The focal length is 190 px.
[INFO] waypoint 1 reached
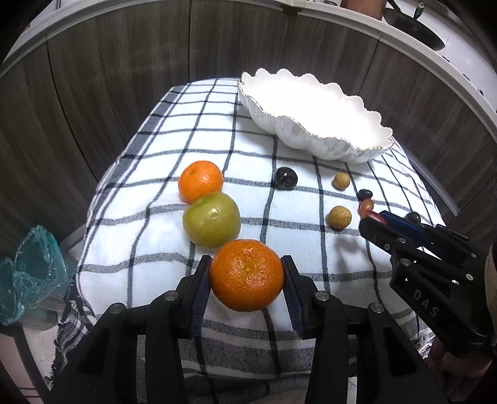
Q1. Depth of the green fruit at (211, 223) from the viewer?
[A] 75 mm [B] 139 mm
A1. [B]

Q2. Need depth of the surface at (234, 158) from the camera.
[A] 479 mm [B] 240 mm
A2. [B]

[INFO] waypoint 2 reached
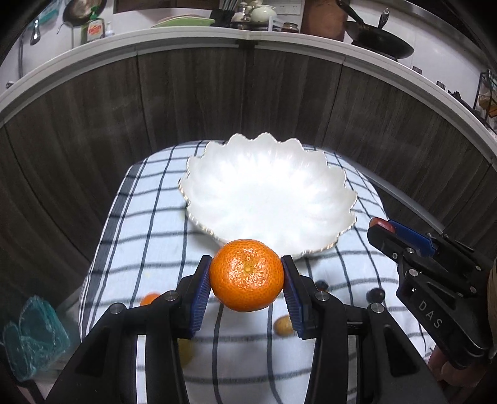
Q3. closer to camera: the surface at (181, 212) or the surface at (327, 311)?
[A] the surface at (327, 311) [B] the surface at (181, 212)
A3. [A]

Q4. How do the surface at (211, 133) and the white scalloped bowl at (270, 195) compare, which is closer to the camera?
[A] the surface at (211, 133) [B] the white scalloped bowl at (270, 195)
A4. [B]

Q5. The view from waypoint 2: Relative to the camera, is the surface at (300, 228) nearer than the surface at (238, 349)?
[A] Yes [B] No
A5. [B]

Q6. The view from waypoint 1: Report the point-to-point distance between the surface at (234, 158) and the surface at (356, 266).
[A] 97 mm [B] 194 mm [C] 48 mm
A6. [B]

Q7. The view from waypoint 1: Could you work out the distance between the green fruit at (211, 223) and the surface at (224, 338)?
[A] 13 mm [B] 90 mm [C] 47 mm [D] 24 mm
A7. [B]

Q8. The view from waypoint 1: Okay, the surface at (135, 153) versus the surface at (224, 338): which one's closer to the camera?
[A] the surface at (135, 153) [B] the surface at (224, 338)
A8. [B]

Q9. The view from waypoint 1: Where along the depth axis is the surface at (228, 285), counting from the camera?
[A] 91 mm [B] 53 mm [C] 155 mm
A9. [A]

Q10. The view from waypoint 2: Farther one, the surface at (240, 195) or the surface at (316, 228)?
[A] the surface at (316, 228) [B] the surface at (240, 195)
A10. [B]

